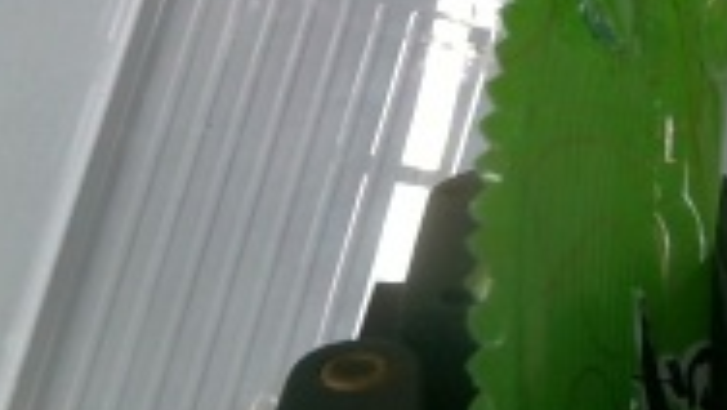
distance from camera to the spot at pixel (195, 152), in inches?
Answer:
It's roughly 10 in from the lens.
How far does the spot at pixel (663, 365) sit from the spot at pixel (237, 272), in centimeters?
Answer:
It comes to 17 cm.
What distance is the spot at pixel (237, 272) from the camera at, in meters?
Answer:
About 0.24 m from the camera.
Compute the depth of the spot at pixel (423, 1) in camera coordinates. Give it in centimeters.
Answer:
The spot at pixel (423, 1) sits about 23 cm away.
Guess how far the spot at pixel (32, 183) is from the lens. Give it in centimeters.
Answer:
25 cm.
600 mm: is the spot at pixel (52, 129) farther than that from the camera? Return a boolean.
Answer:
False
